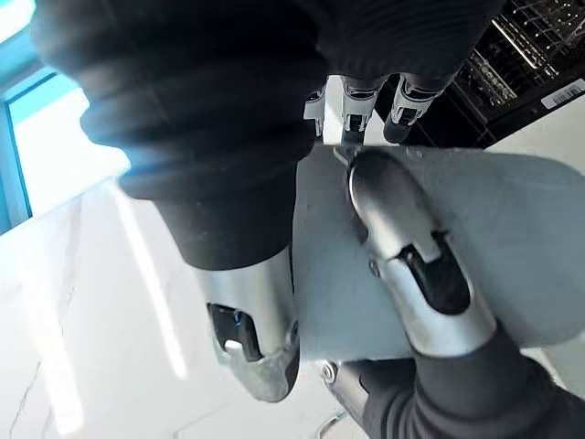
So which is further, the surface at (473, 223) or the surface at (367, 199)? the surface at (473, 223)
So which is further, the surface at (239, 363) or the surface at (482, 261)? the surface at (482, 261)
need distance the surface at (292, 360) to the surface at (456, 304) approximately 0.053 meters
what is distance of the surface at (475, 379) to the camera approximately 0.082 meters
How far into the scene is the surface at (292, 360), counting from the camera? approximately 0.085 meters
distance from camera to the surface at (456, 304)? approximately 0.083 meters
